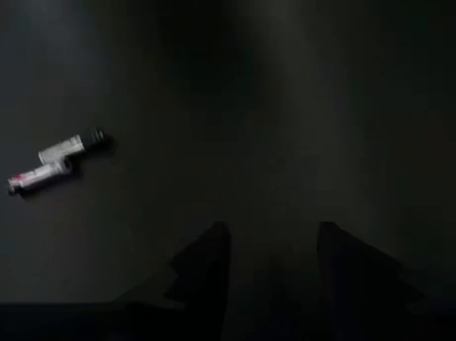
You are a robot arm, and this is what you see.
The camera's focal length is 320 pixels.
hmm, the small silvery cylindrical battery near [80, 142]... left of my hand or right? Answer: Left.
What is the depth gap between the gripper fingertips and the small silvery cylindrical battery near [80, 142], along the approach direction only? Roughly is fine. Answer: 9 cm.
